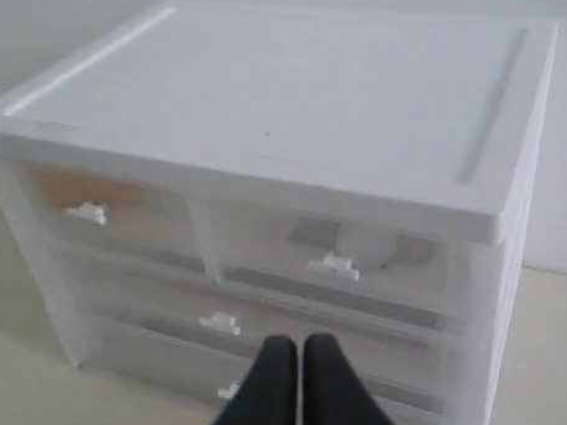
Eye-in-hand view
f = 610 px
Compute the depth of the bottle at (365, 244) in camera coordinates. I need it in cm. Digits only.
35.3

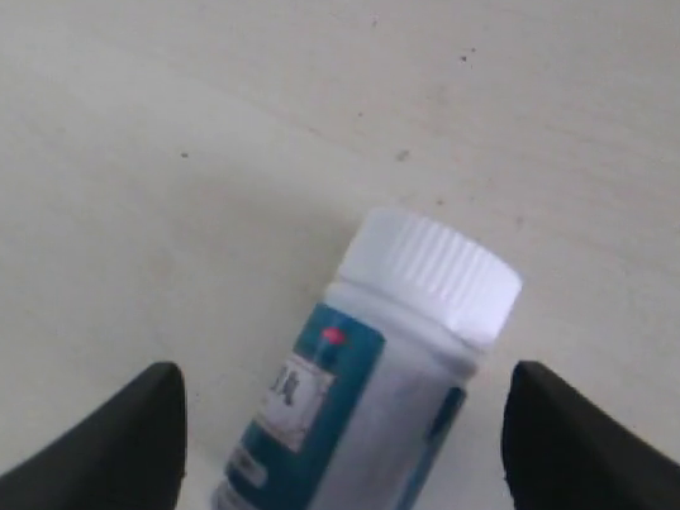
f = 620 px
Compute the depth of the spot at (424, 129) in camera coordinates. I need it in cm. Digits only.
17.6

